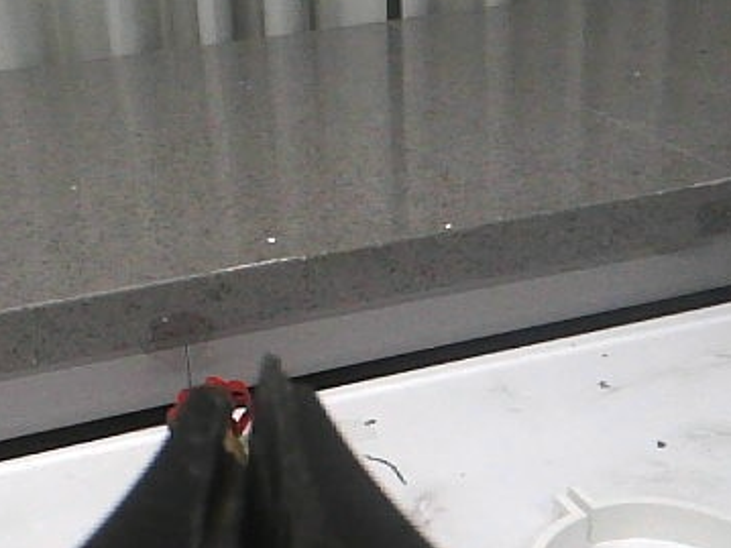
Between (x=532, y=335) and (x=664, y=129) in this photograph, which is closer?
(x=532, y=335)

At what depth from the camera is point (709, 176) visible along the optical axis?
68.8cm

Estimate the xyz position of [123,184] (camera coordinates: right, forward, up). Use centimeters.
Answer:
(-17.9, 72.2, 6.6)

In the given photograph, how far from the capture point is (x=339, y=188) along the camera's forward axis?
694 mm

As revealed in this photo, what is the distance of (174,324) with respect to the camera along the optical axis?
0.58 m

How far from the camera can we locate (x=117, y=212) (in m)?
0.67

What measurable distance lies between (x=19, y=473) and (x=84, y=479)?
40 millimetres

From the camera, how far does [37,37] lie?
1.08 metres

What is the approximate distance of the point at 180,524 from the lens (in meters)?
0.09

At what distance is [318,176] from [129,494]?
63.7 centimetres

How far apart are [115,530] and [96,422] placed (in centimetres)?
54.6

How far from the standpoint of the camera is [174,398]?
61.2 centimetres

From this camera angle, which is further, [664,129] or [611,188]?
[664,129]

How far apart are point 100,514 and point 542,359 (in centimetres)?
30.0

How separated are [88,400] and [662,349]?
1.206ft

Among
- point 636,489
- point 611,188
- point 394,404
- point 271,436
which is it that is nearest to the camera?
point 271,436

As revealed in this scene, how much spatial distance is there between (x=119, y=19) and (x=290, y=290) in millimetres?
611

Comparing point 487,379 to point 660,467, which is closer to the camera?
point 660,467

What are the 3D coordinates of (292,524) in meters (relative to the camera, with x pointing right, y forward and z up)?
(-0.006, 0.087, -0.022)

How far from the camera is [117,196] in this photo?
700 millimetres

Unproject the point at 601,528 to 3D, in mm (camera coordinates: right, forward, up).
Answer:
(113, 507, -123)

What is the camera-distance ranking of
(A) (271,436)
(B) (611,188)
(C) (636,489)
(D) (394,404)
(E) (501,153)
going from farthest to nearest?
1. (E) (501,153)
2. (B) (611,188)
3. (D) (394,404)
4. (C) (636,489)
5. (A) (271,436)

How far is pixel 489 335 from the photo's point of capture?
0.68 m
